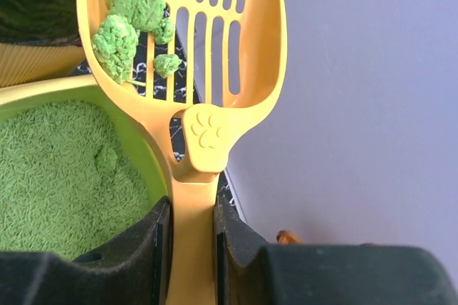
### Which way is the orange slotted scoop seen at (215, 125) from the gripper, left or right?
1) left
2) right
2) right

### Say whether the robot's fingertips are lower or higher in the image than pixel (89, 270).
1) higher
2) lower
1) higher

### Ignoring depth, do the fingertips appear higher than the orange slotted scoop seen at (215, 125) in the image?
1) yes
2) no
2) no

